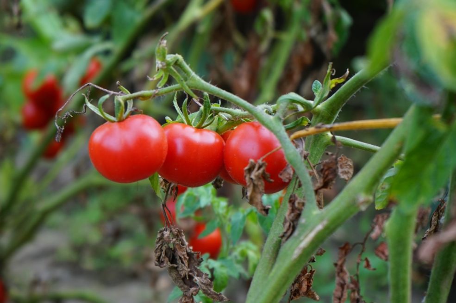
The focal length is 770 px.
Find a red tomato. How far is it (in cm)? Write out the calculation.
Position in the image: (128, 149)
Edges: (90, 158), (165, 139)
Apparent size = √((165 − 90)² + (158 − 139)²) = 77 px
Actual size ≈ 6.1 cm
Distance from the camera = focal length × actual size ÷ apparent size = 770 × 6.1 ÷ 77 = 61.0 cm
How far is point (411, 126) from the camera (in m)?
0.500
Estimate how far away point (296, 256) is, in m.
0.539
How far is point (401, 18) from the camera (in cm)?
43.3
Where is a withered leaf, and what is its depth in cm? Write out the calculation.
Position in the image: (256, 184)
Edges: (253, 160), (260, 213)
Apparent size = √((260 − 253)² + (213 − 160)²) = 53 px
Actual size ≈ 4.1 cm
Distance from the camera = focal length × actual size ÷ apparent size = 770 × 4.1 ÷ 53 = 59.6 cm
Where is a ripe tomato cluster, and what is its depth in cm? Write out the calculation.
Position in the image: (183, 153)
Edges: (88, 146), (284, 157)
Apparent size = √((284 − 88)² + (157 − 146)²) = 196 px
Actual size ≈ 15.6 cm
Distance from the camera = focal length × actual size ÷ apparent size = 770 × 15.6 ÷ 196 = 61.3 cm
